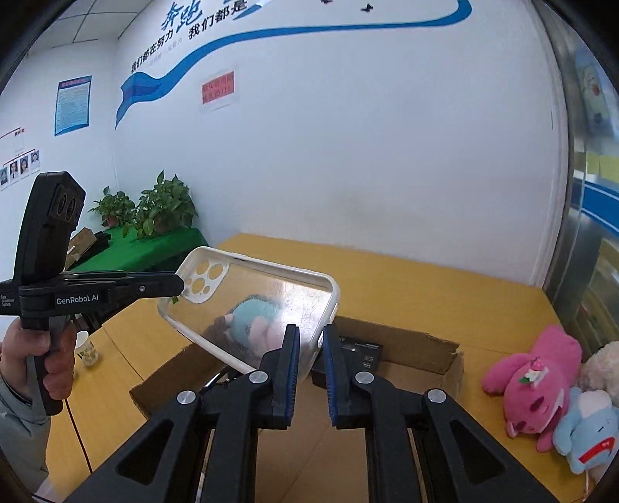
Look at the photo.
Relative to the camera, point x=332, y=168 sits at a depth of 79 centimetres.
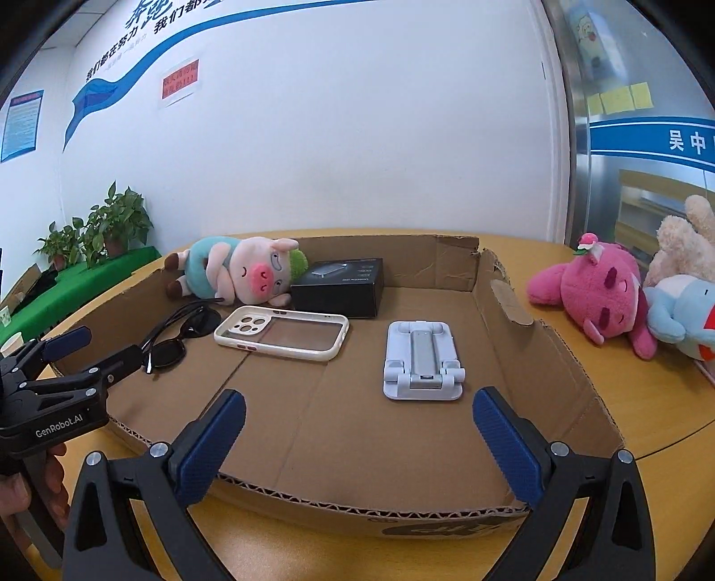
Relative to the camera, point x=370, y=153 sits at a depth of 73 centimetres.
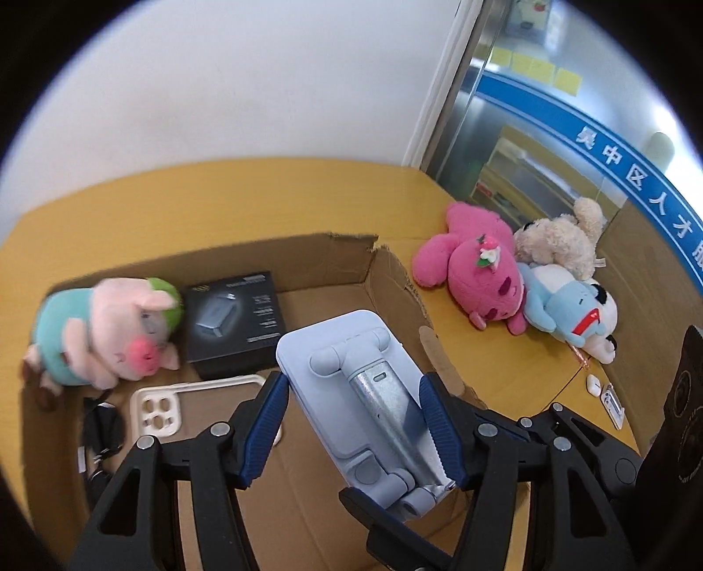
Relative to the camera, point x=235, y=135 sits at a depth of 53 centimetres.
